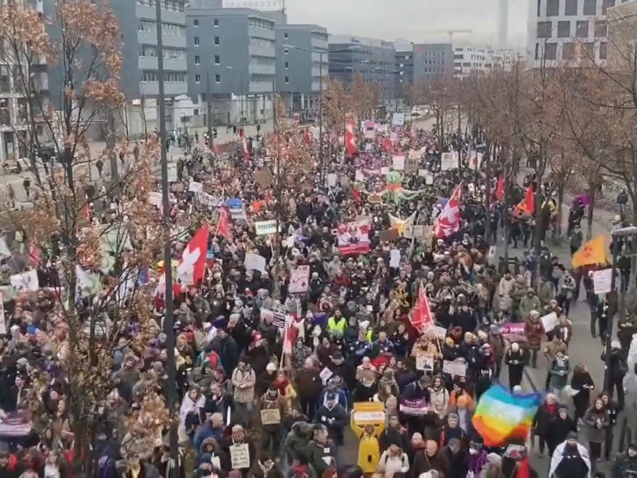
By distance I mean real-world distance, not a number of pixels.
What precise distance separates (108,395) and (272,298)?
25.5 feet

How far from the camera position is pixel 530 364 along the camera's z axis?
17373 millimetres

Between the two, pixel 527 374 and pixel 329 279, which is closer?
pixel 527 374

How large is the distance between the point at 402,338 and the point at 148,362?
4698 millimetres

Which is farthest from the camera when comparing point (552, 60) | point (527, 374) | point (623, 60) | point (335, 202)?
point (552, 60)

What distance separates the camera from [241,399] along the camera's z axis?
13673 mm

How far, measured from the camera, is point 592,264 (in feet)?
67.6

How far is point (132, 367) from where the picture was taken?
1366 cm

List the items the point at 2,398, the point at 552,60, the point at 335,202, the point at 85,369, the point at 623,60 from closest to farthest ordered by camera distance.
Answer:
the point at 85,369
the point at 2,398
the point at 623,60
the point at 335,202
the point at 552,60

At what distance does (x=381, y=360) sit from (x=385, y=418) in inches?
88.2

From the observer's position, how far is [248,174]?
39252 mm

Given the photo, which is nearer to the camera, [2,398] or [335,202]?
[2,398]

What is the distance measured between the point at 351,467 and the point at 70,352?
4290mm

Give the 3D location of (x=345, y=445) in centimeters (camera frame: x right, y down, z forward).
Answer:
(43, 332, 1386)

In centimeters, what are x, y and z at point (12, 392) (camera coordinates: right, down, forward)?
(-488, 245, 1374)

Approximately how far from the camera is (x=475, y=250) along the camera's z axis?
886 inches

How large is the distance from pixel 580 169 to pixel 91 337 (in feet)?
66.4

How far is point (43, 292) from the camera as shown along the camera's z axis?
16409 mm

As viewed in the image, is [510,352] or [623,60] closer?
[510,352]

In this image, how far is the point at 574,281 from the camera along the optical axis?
69.7 feet

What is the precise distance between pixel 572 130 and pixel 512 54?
54538mm

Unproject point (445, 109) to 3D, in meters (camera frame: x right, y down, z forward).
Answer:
(10.06, -10.23, 68.06)

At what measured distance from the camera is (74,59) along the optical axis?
36.6ft
